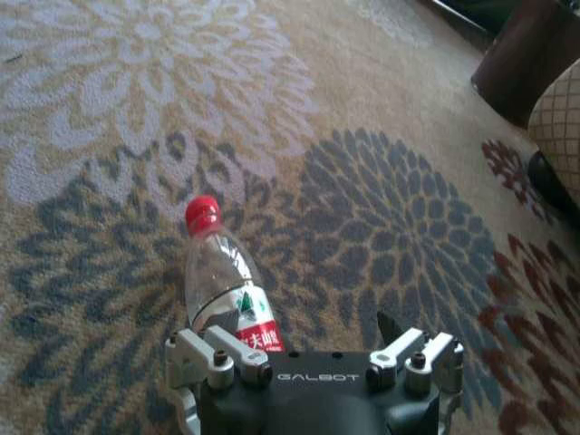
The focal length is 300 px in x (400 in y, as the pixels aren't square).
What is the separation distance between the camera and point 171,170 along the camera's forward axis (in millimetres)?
328

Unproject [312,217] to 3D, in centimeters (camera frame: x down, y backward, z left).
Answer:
(-0.3, -36.8, -2.3)

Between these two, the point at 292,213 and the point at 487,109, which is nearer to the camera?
the point at 292,213

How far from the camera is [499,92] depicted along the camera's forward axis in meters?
0.836

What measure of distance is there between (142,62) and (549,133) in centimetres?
79.5

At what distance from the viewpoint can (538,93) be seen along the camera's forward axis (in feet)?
2.612

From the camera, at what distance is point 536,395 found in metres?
0.345

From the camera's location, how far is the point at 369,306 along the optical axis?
1.072ft

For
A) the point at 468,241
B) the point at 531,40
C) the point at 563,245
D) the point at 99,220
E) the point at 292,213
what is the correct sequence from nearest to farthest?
the point at 99,220
the point at 292,213
the point at 468,241
the point at 563,245
the point at 531,40

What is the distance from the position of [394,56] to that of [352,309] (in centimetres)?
63.6

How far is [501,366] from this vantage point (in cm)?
35.0

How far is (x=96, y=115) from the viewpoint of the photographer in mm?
331

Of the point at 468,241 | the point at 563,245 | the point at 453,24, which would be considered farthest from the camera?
the point at 453,24

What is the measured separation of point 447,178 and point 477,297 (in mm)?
196

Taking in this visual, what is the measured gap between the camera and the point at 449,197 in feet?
1.658

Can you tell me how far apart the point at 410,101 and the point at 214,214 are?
0.543 m

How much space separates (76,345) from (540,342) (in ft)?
1.735

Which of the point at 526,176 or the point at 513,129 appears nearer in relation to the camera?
the point at 526,176

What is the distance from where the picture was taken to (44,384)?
199 mm

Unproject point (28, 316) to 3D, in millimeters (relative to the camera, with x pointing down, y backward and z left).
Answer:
(53, -215, 194)

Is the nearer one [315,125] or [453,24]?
[315,125]

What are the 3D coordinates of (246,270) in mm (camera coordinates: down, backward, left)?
(30, -233, 37)

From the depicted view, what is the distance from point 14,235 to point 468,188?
637mm
